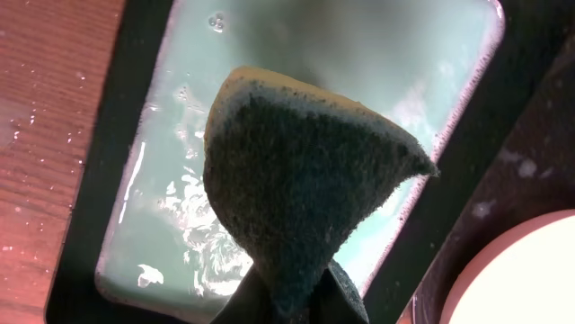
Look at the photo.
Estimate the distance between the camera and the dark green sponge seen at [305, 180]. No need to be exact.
Looking through the camera, the dark green sponge seen at [305, 180] is about 69 millimetres away.
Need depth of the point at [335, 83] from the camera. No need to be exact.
The camera's distance to the point at [335, 83] comes out to 164 millimetres.
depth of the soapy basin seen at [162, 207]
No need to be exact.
Relative to the camera, the soapy basin seen at [162, 207] sits at a depth of 175 millimetres.
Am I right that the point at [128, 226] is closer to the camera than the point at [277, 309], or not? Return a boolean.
false
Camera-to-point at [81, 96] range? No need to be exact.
The camera depth at the point at [81, 96] is 159 millimetres.
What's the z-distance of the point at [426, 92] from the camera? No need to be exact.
Measured from the camera, the point at [426, 92] is 170 millimetres away.
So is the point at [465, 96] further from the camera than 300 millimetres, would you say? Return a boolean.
false
